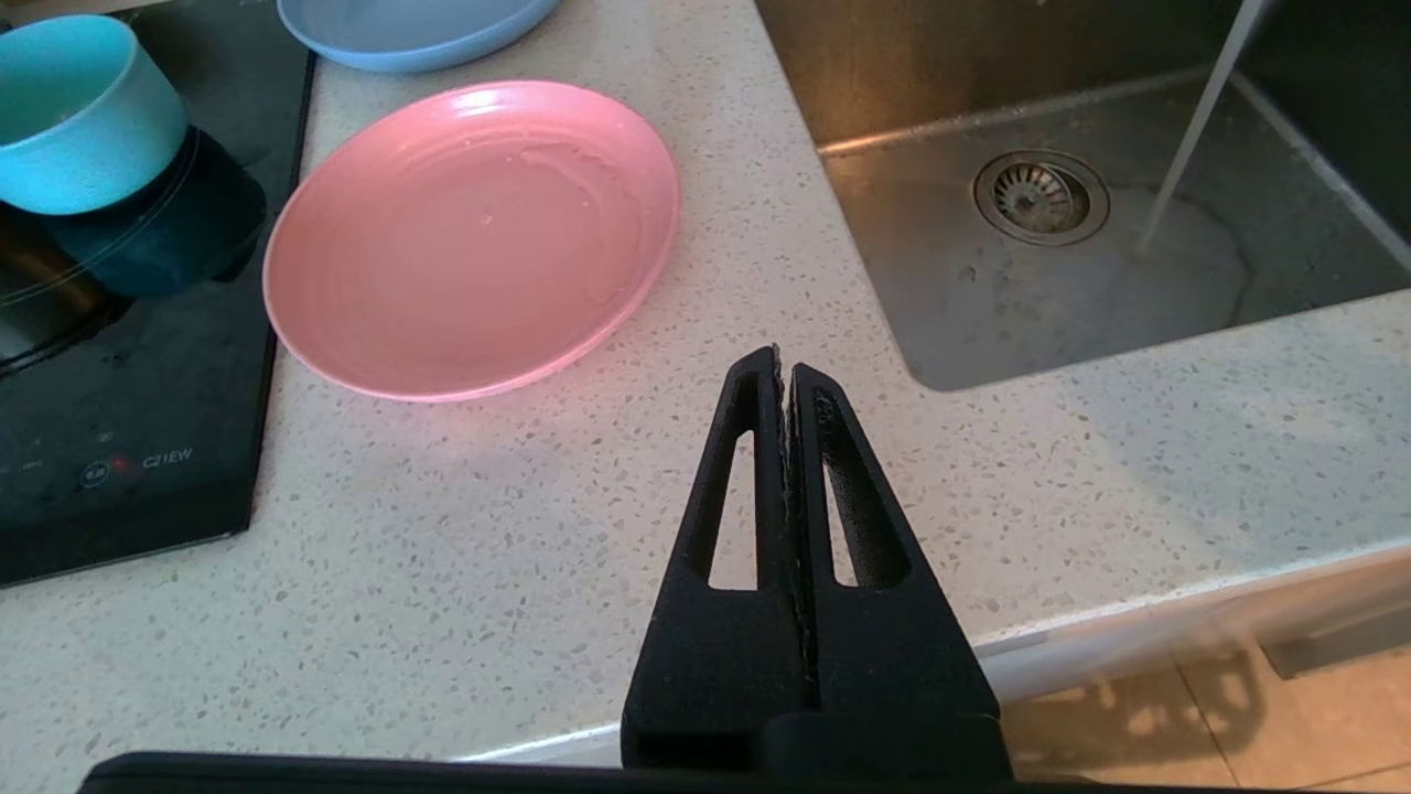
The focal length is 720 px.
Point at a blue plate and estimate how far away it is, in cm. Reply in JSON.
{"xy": [375, 34], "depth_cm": 45.6}
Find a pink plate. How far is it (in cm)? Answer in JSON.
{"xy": [467, 251], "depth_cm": 36.0}
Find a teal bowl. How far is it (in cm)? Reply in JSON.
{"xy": [66, 81], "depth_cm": 40.5}
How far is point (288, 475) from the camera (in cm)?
31.2
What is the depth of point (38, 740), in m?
0.266
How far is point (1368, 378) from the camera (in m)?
0.290
